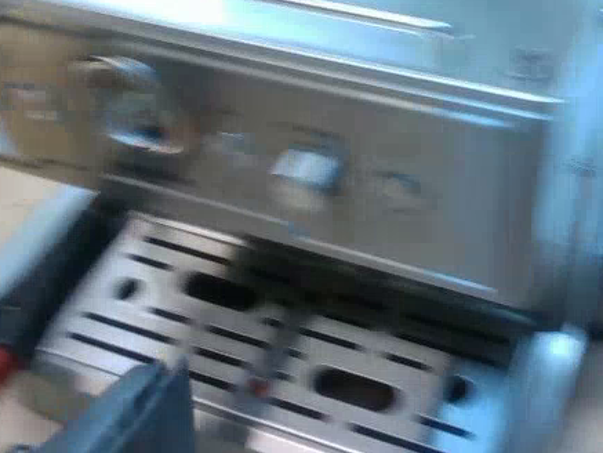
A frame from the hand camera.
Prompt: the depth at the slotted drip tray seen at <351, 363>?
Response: About 0.49 m.

